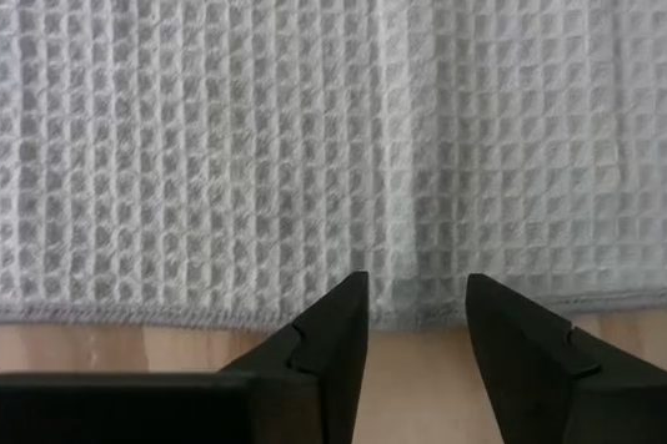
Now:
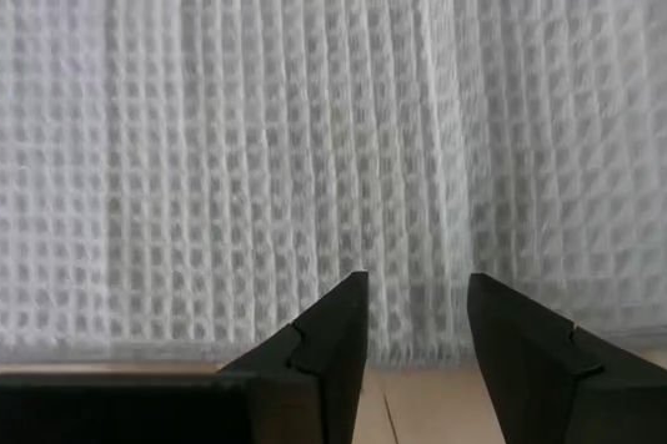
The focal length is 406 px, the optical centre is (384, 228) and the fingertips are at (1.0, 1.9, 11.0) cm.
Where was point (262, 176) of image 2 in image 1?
[200, 129]
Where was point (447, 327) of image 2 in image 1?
[385, 290]
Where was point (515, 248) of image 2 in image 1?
[456, 216]
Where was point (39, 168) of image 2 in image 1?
out of view
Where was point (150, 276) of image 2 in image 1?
[70, 230]
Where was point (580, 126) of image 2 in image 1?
[524, 99]
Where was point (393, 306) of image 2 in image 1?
[333, 269]
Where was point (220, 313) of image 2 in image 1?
[149, 272]
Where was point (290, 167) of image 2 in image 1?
[231, 122]
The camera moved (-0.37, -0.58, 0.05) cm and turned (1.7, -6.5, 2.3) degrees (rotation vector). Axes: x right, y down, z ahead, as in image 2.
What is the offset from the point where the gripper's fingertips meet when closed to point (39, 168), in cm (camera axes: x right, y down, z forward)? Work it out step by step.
Match in image 1: out of view, so can't triangulate
Depth by eye ≈ 12.6 cm
Right of the camera ≈ -10.9 cm
Down from the camera ≈ -1.9 cm
From the fingertips = (right, down, depth) − fingertips = (-10.9, -1.9, 12.6) − (1.0, 1.9, 11.0) = (-11.9, -3.8, 1.6) cm
Is that point where the fingertips would close? no
